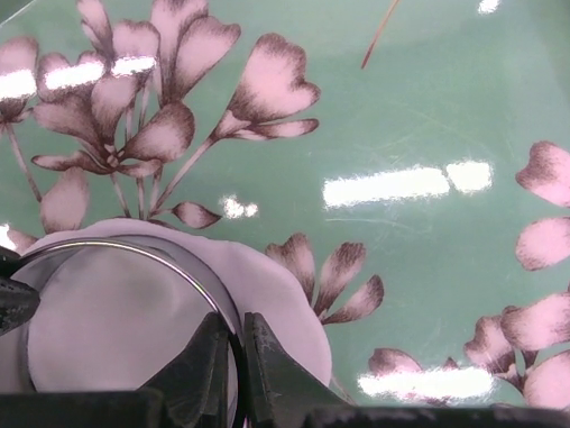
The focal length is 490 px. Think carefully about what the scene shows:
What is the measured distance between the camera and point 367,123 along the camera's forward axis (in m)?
0.160

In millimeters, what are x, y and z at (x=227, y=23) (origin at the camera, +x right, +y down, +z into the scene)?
(-19, -60, 157)

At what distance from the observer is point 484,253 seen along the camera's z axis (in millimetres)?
163

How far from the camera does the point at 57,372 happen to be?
15.6 cm

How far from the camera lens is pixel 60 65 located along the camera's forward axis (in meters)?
0.156

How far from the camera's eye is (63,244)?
14.8cm

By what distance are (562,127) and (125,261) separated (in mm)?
146

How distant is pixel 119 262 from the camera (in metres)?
0.155

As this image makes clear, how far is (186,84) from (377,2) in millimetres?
65

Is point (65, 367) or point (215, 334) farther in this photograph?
point (65, 367)

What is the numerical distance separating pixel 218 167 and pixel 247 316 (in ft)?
0.165

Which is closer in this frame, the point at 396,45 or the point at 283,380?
the point at 283,380

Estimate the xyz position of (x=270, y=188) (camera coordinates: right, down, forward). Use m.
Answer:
(-0.005, -0.008, 0.160)

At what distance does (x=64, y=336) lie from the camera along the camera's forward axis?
156mm

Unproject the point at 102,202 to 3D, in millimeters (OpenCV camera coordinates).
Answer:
(-61, -4, 158)

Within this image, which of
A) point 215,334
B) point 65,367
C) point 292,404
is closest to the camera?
point 292,404

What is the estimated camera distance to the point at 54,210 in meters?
0.158

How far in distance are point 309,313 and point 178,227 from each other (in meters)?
0.051

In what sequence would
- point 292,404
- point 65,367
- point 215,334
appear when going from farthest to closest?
point 65,367 > point 215,334 > point 292,404

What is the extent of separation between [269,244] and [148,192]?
43 mm

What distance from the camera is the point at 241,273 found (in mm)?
156
